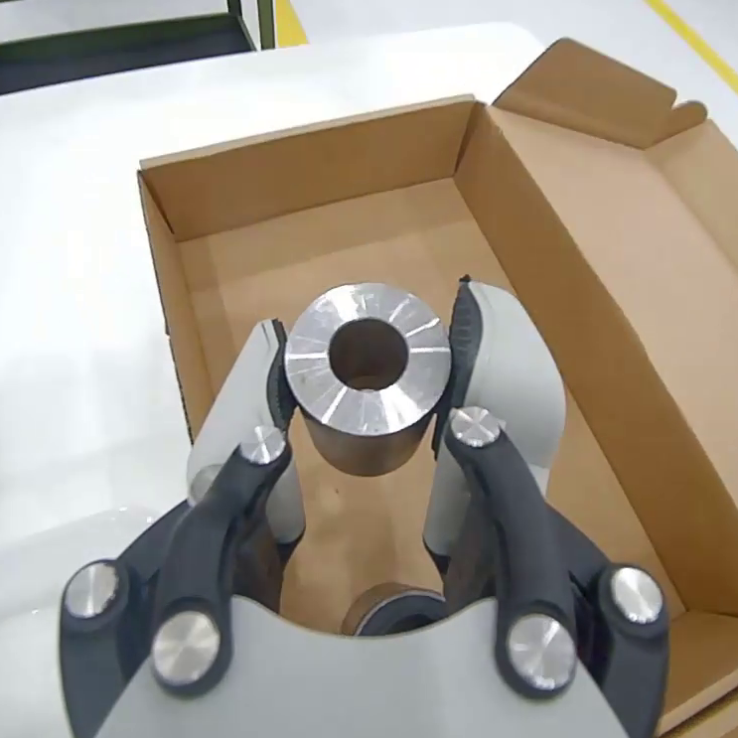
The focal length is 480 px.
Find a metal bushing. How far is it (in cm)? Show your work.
Location: (355, 401)
Opposite edges: (287, 341), (434, 408)
Apparent size = sqrt((434 - 287)^2 + (408 - 341)^2) = 162 px
Physical size: about 3.8 cm
Distance = focal length * physical size / apparent size = 480 * 3.8 / 162 = 11.3 cm
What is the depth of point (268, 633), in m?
0.06
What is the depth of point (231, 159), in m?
0.27
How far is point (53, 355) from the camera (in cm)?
27.5
